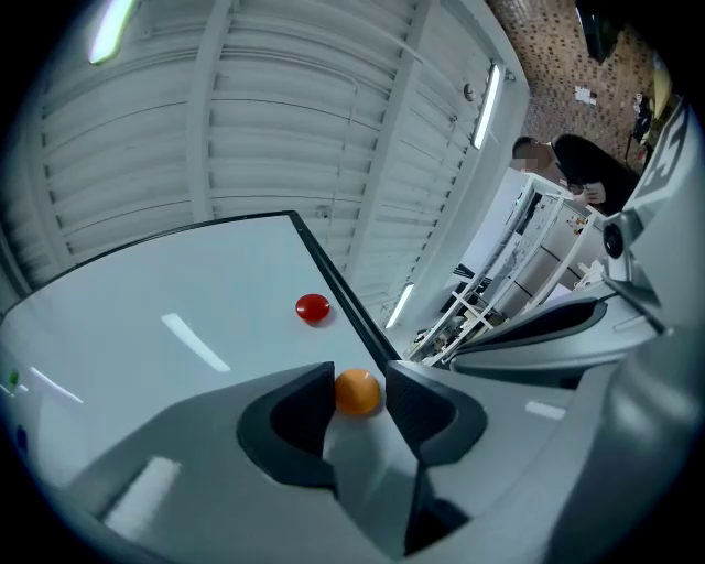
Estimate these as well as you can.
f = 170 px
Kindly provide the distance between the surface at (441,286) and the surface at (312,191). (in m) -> 3.263m
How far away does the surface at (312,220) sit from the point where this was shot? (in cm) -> 152.9cm
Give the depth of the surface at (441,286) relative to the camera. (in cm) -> 348.5cm
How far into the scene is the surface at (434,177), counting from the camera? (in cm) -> 187.0cm
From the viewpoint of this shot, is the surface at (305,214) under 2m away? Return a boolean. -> True
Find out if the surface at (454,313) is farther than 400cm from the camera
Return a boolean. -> False
